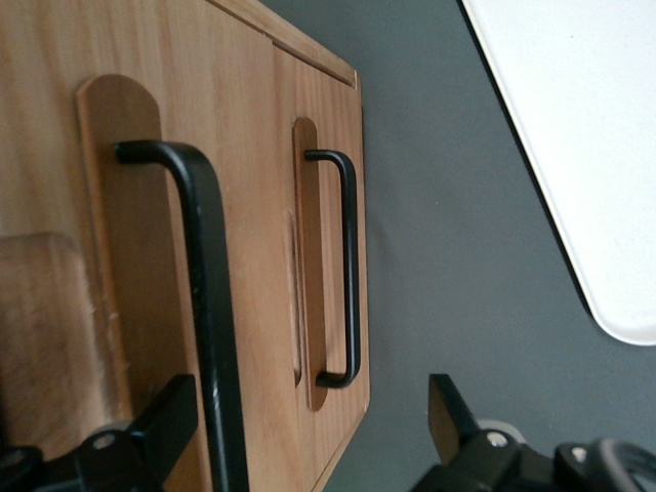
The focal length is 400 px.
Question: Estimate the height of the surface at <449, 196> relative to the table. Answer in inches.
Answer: 0.0 inches

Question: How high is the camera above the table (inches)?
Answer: 14.7 inches

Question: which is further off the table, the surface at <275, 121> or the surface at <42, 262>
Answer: The surface at <42, 262>

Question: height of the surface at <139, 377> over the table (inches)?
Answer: 11.1 inches

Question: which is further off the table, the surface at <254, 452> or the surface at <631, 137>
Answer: The surface at <254, 452>

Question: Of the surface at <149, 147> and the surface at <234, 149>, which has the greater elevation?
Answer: The surface at <149, 147>

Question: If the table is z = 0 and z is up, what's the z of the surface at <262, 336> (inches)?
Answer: 7.9 inches

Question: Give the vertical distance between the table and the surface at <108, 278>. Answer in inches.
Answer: 11.3 inches

